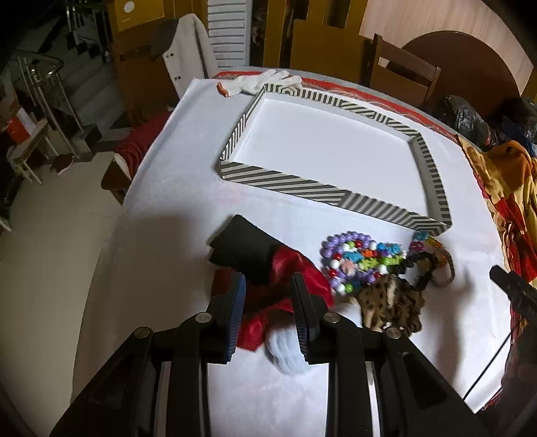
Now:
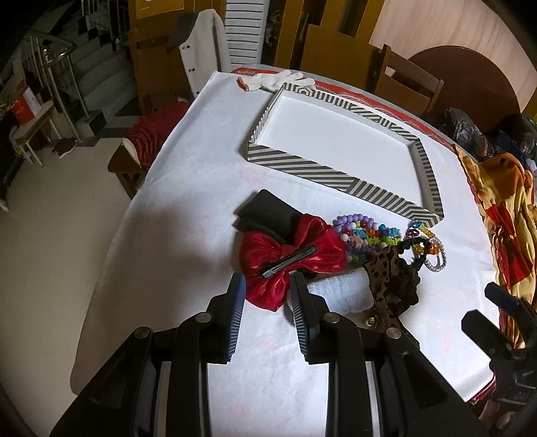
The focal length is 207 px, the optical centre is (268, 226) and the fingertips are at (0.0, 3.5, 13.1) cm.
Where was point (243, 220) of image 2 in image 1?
[216, 252]
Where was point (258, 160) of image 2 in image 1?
[234, 178]
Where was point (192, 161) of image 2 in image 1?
[164, 185]
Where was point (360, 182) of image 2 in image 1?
[353, 195]
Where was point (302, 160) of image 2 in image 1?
[282, 175]
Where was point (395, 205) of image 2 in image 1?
[395, 217]
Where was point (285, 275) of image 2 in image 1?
[261, 318]
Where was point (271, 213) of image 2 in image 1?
[245, 246]
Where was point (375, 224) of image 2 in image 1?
[372, 242]
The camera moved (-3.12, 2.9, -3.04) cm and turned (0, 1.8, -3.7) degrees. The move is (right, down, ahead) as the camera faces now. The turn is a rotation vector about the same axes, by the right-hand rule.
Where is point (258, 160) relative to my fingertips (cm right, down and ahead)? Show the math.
Match in image 1: (234, 178)
Lens distortion: small
Without the rotation = (234, 178) rotated by (0, -1.8, 3.7) degrees = (230, 175)
Disparity in x = 230 - 258 = -28 px
Pixels from centre = 230 - 268 = -38 px
Depth = (focal length * move right - pixels from centre * move ahead) / disparity = (207 * (-3.12) - (-38) * (-3.04)) / (-28) = (-645.84 - 115.52) / (-28) = -761.36 / (-28) = 27.2 cm
Right of the camera ≈ -1.4 cm
Down from the camera ≈ -8.9 cm
Offset = (right, down, depth) - fingertips = (-1.4, -8.9, 27.2) - (0.0, 3.5, 13.1) = (-1.4, -12.4, 14.1) cm
Would the fingertips close on that exact spot? no
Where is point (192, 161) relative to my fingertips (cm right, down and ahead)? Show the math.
Match in image 1: (164, 185)
Lens distortion: too large to triangulate
Estimated depth ≈ 27.1 cm
Right of the camera ≈ -10.9 cm
Down from the camera ≈ -9.2 cm
Offset = (right, down, depth) - fingertips = (-10.9, -9.2, 27.1) - (0.0, 3.5, 13.1) = (-10.9, -12.7, 14.0) cm
Would the fingertips close on that exact spot? no
